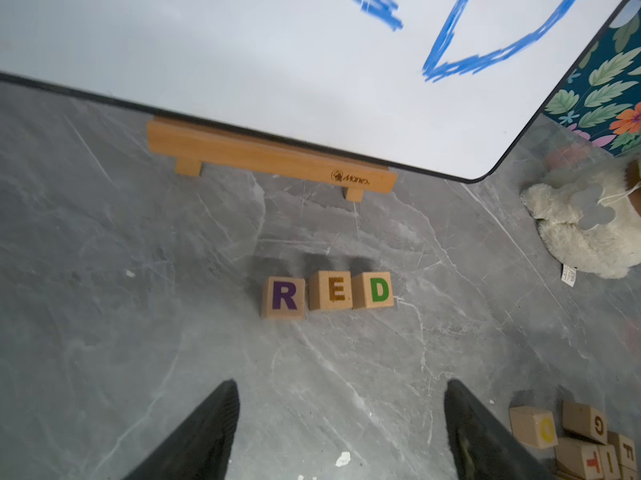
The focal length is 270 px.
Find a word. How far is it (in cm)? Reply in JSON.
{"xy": [475, 64], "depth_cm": 20.9}
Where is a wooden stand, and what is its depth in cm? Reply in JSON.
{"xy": [197, 144], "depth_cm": 18.5}
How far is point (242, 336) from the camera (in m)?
0.214
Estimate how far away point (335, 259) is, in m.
0.265
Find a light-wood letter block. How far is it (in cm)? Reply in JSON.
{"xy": [533, 431], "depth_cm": 27.4}
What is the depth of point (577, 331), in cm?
38.5
